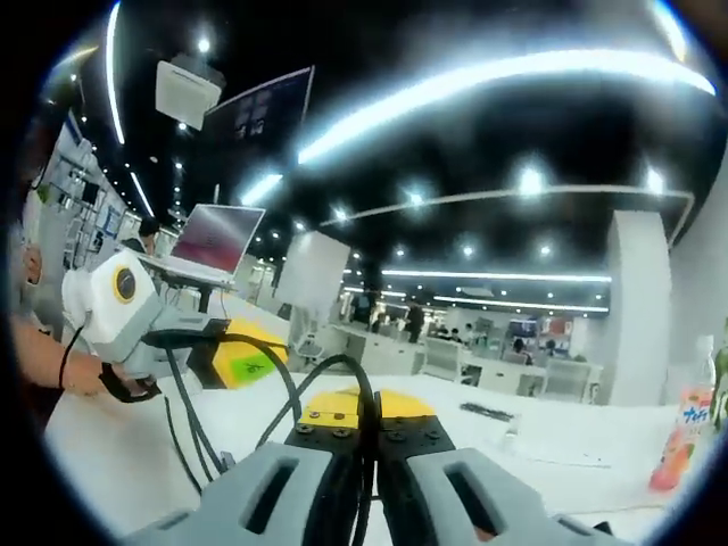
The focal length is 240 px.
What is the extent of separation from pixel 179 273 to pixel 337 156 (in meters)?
2.96

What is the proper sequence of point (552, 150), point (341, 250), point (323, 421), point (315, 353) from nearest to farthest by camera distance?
point (323, 421)
point (552, 150)
point (315, 353)
point (341, 250)

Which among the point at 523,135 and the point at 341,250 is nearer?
the point at 523,135

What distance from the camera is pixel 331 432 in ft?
0.21

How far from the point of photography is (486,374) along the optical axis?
6.354ft

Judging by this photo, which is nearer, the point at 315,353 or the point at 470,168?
the point at 470,168

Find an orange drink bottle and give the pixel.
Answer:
(684, 438)

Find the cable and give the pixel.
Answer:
(305,381)

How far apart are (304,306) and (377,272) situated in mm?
1644

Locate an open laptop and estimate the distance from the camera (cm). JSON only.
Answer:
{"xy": [212, 238], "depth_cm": 61.9}

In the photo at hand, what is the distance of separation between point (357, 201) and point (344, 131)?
177.9 centimetres

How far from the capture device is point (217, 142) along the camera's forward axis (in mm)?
656

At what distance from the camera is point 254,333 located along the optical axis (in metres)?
0.14

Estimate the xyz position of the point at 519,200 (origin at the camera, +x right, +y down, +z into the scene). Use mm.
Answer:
(1850, -956, 2688)

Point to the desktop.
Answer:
(102, 455)

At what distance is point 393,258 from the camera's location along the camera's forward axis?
5.00 metres

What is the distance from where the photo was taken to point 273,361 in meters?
0.13

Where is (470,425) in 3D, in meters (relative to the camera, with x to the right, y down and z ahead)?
(0.193, 0.321, 0.406)

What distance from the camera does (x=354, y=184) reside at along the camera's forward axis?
341.0cm

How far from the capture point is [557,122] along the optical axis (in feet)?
4.65

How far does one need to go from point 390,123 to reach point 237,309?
7.800 feet
